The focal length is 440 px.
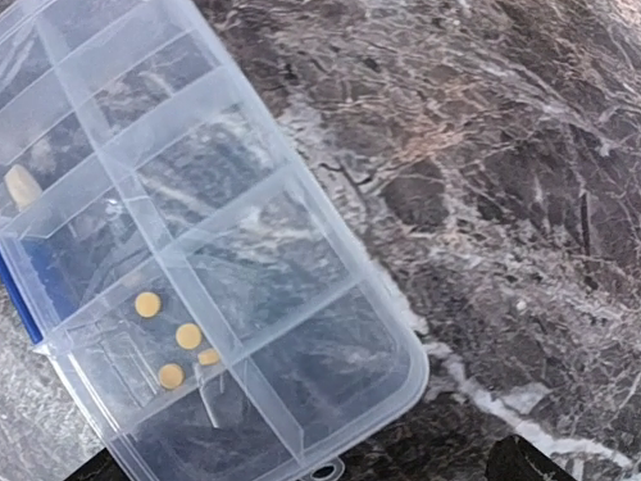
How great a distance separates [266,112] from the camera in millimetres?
101

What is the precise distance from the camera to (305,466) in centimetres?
9.6

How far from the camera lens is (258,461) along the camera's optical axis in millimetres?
95

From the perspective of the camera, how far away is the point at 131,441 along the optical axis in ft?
0.289

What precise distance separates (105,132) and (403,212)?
76mm

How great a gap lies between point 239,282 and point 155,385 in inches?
1.26

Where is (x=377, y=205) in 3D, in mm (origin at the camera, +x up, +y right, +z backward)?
(8, 13, -102)

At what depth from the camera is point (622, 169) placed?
10.6cm

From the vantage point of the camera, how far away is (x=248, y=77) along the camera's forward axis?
10.2cm

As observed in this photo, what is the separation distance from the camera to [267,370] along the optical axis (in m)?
0.098

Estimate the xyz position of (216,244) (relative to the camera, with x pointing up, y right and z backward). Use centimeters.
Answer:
(-0.1, -2.4, -9.9)

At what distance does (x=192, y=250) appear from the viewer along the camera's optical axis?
0.099 meters

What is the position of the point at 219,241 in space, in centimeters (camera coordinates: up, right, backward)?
(0.0, -2.3, -9.9)

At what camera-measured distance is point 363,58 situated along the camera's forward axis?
4.10 inches

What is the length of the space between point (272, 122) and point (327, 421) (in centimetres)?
7.2

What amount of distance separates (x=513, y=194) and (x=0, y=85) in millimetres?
143

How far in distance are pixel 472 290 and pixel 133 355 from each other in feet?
0.270

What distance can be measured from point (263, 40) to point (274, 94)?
1.6cm
